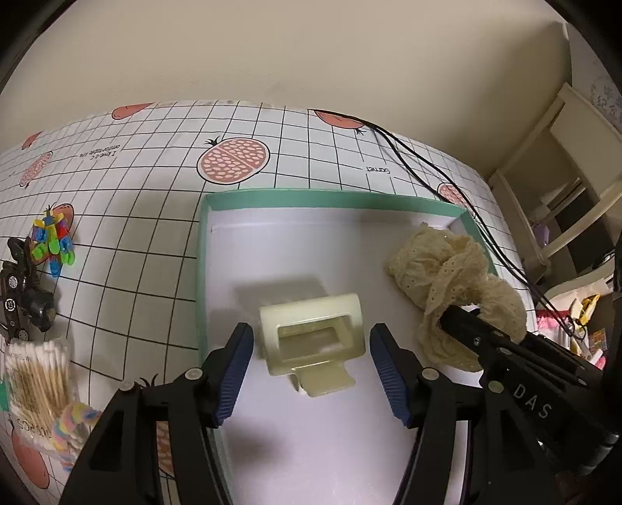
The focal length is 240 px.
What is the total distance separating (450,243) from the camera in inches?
6.38

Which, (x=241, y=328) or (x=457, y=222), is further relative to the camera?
(x=457, y=222)

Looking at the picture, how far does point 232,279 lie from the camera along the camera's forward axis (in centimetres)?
14.1

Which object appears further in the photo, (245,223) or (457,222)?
(457,222)

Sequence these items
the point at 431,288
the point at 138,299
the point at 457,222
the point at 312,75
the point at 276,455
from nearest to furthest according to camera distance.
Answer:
the point at 276,455
the point at 138,299
the point at 431,288
the point at 457,222
the point at 312,75

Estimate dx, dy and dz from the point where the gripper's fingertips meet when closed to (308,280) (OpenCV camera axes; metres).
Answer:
(-0.001, -0.026, 0.022)

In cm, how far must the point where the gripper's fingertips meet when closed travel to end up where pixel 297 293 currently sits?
2.6

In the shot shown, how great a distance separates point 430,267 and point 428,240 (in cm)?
2.2

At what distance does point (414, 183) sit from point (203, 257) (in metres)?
0.226

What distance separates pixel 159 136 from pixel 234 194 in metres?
0.155

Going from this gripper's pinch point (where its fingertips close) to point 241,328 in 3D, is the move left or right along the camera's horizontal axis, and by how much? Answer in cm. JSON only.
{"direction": "left", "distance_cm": 3.2}

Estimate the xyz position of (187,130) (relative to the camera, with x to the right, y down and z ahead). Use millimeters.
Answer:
(-129, -144, 198)

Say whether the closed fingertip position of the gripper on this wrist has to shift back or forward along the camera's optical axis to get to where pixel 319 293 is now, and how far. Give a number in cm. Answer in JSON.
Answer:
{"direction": "forward", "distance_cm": 2.0}

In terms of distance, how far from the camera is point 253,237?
6.16 inches

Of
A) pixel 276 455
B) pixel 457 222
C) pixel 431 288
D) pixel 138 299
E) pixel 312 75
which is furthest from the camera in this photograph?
pixel 312 75

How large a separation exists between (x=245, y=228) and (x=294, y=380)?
103mm

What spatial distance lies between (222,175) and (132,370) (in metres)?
0.161

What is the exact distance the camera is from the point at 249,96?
0.858 feet

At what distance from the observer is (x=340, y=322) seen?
123mm

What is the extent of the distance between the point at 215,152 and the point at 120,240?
0.378ft

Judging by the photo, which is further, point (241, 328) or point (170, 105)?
point (170, 105)

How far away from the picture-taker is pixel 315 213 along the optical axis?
16.7cm

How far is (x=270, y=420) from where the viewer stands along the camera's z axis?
0.110 meters

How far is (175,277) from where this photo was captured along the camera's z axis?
0.443 feet

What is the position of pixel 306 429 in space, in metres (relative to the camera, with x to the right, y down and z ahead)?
(-0.002, 0.091, 0.112)

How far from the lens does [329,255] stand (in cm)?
16.4

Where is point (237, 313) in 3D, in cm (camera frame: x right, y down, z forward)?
(-4.2, 2.7, 13.3)
